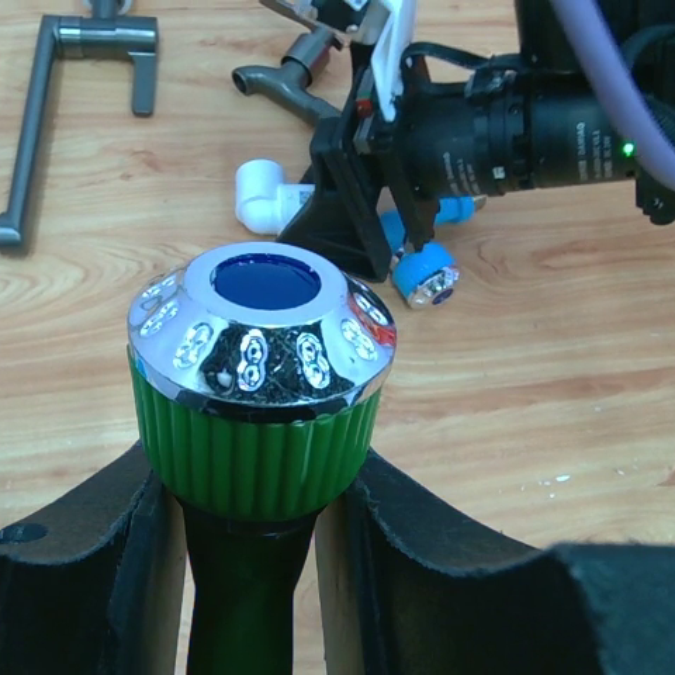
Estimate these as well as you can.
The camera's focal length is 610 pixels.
### If the two were slid sideways, each keeping its distance from the camera, until they overlapped in the picture, which of the chrome cap at x=263, y=336 or the white elbow fitting would be partly hidden?
the white elbow fitting

### Looking from the bottom of the picture upward, is the chrome cap at x=263, y=336 seen earlier than the white elbow fitting?
yes

